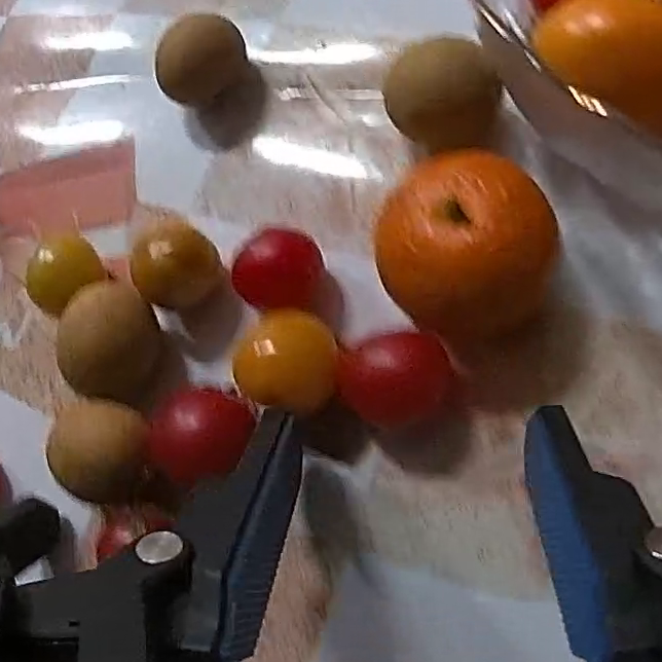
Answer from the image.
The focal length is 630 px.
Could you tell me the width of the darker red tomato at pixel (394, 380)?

0.023 m.

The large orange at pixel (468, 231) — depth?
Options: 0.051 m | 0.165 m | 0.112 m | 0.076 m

0.112 m

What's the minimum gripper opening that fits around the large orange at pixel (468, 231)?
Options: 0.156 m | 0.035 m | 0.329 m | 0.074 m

0.035 m

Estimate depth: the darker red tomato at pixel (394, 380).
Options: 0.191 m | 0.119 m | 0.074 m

0.119 m

